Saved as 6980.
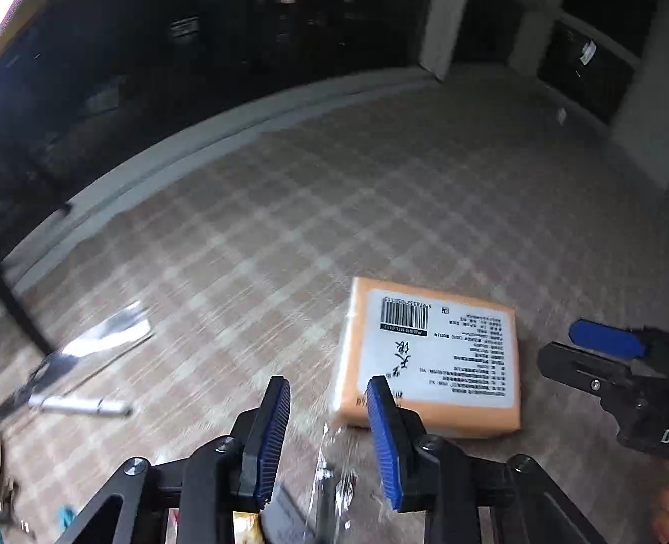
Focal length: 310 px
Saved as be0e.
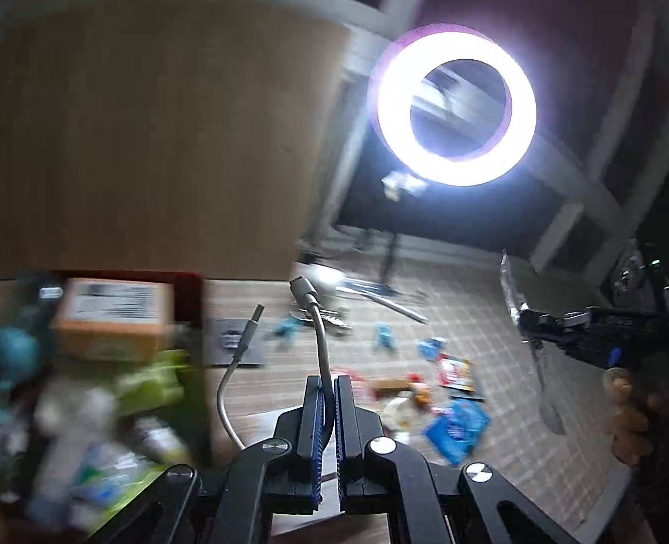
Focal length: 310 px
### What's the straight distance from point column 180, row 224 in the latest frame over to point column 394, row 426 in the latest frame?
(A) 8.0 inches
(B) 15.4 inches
(B)

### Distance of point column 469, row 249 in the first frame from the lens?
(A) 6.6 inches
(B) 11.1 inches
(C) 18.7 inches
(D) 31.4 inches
(B)

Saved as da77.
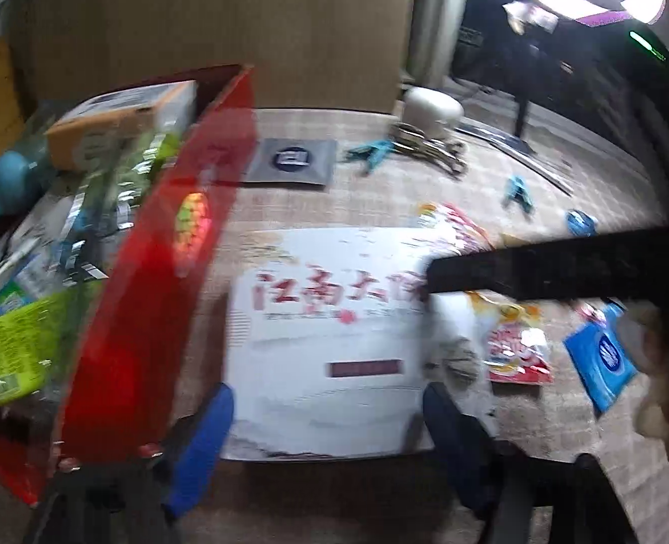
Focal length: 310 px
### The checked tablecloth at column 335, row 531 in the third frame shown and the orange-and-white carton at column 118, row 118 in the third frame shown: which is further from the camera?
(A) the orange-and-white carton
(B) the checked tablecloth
(A)

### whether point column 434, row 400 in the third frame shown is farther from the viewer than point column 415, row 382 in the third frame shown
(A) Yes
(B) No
(B)

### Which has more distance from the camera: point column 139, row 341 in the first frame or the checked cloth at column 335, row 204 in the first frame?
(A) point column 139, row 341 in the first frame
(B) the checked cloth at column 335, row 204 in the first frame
(B)

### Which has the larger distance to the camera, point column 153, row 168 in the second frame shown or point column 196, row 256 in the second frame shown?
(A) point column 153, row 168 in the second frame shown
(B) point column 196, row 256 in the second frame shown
(B)

